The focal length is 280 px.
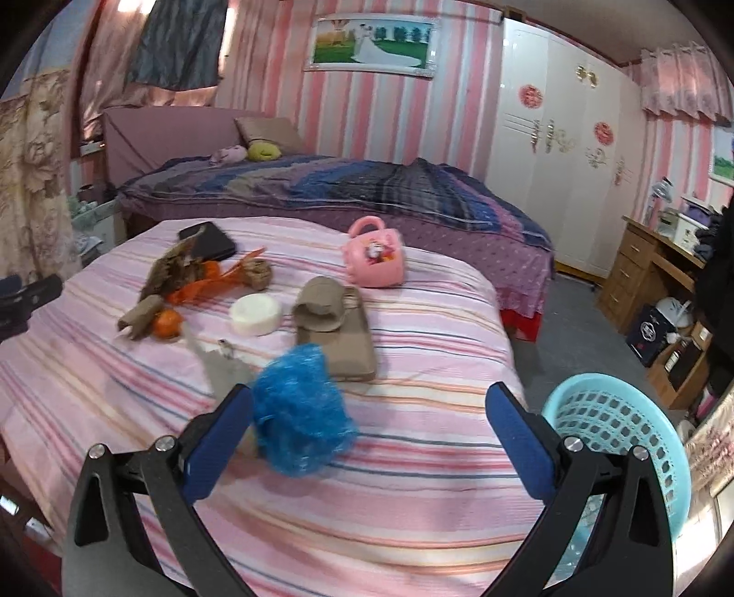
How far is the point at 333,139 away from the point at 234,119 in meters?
1.041

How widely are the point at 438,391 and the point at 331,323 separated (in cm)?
12.4

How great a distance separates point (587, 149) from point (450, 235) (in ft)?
6.620

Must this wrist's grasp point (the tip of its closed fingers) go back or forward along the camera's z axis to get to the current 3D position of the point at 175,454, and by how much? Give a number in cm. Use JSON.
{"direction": "back", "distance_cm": 7.2}

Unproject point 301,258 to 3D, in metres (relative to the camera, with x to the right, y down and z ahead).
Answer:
(-0.102, -0.065, 0.421)

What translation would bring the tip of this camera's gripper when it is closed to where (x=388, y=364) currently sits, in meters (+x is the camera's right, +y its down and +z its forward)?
(0.018, 0.022, 0.129)

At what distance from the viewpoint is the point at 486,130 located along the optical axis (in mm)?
2208

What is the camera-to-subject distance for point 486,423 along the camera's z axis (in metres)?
0.206

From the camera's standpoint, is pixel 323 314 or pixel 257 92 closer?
pixel 323 314

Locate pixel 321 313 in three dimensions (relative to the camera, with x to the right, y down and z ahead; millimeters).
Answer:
(-46, 12, 280)

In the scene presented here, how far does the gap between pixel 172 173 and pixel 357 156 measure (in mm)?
1886

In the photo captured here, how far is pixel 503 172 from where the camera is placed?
6.133 ft

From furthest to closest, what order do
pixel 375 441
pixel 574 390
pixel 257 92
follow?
1. pixel 257 92
2. pixel 574 390
3. pixel 375 441

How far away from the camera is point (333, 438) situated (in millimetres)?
167

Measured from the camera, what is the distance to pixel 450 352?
0.899 feet

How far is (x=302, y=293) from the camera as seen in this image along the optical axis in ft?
0.944

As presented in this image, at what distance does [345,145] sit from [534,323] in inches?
98.19

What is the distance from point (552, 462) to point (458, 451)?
143 mm

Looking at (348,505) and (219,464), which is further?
(348,505)

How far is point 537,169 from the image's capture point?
5.855 feet

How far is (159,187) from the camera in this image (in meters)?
1.026

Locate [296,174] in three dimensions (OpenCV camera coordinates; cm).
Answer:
(-30.3, -53.5, 108.6)

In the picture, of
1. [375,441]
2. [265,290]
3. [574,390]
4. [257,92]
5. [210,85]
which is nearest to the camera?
[375,441]

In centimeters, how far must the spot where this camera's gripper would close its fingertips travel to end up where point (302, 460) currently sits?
8.2

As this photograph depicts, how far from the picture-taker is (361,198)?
0.913 m

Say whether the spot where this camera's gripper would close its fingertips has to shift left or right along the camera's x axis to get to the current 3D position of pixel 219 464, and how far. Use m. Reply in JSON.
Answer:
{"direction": "left", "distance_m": 0.049}

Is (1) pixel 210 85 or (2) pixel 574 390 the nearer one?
(2) pixel 574 390
